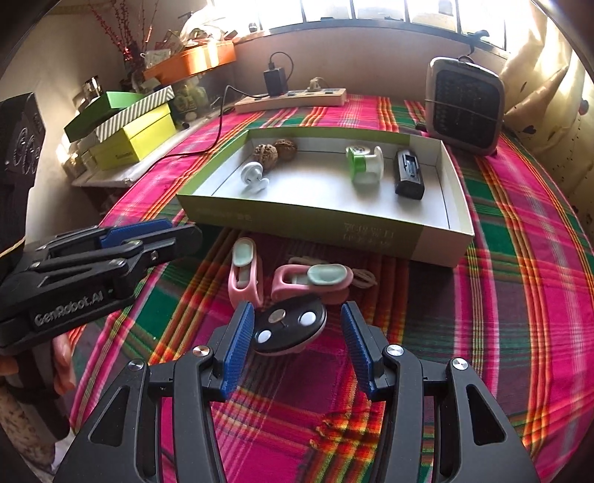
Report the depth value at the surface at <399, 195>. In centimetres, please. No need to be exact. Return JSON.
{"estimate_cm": 19}
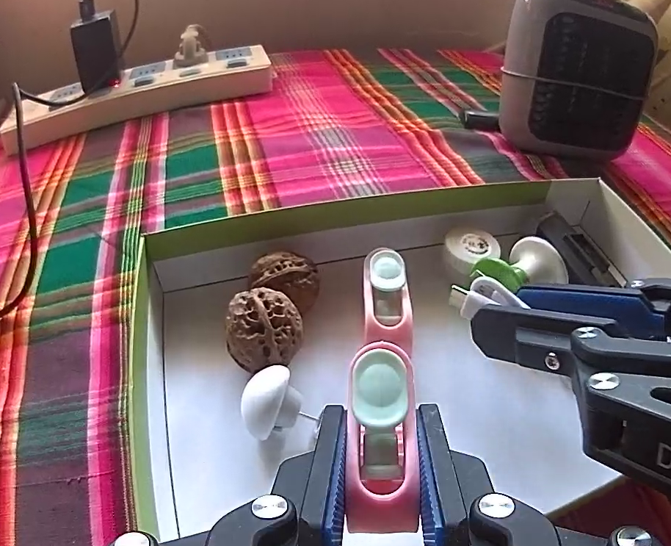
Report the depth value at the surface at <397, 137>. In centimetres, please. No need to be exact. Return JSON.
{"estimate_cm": 31}
